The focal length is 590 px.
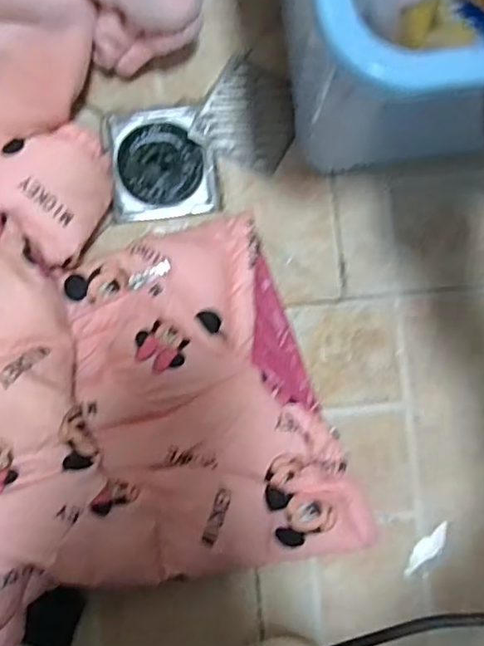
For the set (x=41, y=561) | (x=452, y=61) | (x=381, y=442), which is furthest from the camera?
(x=381, y=442)

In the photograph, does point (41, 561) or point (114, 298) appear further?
point (114, 298)

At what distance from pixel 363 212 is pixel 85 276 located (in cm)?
26.3

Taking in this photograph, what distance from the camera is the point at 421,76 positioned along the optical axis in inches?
13.45

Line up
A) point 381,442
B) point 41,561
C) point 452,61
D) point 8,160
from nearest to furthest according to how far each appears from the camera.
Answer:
point 452,61 → point 41,561 → point 8,160 → point 381,442

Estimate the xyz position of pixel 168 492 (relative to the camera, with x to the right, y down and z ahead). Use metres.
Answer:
(-0.057, 0.133, 0.444)

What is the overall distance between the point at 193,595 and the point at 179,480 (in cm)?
14.1

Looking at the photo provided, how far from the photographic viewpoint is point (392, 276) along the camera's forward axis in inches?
22.74

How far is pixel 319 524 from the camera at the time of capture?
1.563 feet

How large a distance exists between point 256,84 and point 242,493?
376 millimetres

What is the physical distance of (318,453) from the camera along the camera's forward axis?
0.508m

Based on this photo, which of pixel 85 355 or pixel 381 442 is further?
pixel 381 442

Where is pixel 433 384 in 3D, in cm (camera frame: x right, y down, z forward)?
(17.1, 6.0, 57.0)

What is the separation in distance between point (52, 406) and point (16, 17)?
31.1cm

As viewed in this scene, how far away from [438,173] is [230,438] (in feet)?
1.038

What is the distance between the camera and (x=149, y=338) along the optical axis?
0.481 metres

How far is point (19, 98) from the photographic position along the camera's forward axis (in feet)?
1.633

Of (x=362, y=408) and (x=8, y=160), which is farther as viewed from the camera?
(x=362, y=408)

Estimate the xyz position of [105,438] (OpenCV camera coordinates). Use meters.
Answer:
(-0.120, 0.102, 0.495)

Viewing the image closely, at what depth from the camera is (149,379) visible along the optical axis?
1.577ft

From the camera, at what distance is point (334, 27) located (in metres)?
0.331

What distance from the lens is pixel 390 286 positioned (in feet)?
1.890

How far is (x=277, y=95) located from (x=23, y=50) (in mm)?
230
